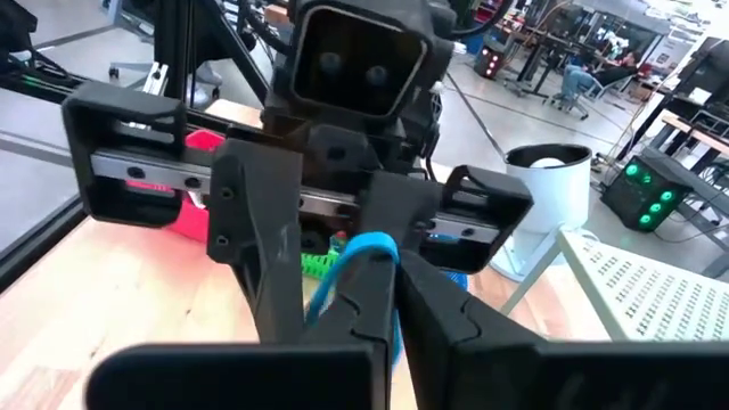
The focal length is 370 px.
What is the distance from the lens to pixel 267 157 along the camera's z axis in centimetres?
12.8

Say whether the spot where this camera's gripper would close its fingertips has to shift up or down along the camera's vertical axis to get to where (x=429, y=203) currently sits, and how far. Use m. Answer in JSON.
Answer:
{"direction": "up", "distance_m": 0.018}

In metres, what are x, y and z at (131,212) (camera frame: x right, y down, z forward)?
(-0.098, 0.004, 0.156)

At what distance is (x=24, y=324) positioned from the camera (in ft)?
0.964

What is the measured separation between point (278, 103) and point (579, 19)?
5547 millimetres

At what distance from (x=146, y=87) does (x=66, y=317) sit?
0.323 meters

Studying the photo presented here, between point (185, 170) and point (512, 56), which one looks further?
point (512, 56)

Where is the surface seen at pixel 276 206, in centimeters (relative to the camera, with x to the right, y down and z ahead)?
(-2.9, 0.1, 12.4)

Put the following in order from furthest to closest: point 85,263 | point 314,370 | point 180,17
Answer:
point 180,17 → point 85,263 → point 314,370

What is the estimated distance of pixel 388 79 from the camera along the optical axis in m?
0.144

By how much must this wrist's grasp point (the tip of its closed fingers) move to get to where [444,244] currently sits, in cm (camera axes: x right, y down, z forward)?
(3.2, 0.3, 8.6)

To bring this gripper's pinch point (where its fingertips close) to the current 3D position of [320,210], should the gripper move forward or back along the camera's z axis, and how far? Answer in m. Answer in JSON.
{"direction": "forward", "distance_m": 0.049}

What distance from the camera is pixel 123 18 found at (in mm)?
2078

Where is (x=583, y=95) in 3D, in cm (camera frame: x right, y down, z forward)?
(285.1, -139.0, 474.7)

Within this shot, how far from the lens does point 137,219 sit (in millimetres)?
156

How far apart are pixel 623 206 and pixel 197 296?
141.12 inches

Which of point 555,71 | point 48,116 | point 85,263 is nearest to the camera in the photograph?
point 85,263

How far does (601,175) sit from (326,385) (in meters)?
4.167

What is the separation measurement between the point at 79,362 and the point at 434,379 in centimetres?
32.8

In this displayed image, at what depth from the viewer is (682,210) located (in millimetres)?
3195

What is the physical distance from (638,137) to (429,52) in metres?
4.404

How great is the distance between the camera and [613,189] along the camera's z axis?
10.583ft

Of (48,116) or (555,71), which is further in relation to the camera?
(555,71)

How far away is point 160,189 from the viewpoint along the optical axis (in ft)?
0.538

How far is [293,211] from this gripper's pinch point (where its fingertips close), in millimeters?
41

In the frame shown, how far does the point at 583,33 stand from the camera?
4.510 meters

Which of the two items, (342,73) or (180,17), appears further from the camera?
(180,17)
